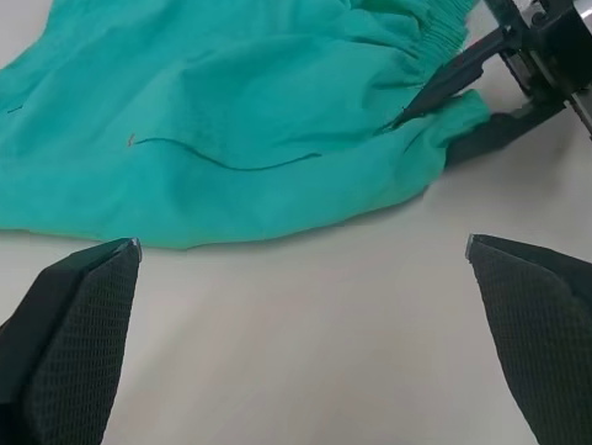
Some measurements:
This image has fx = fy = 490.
What's the 3D distance the surface at x=443, y=73 to the surface at x=15, y=58, in metres? Format: JSON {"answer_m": 0.277}
Depth-wise, the surface at x=544, y=226 or the surface at x=515, y=356: which comes first? Format: JSON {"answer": "surface at x=515, y=356"}
Depth estimate for the surface at x=203, y=155, please. In metres, please. Format: JSON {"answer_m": 0.233}
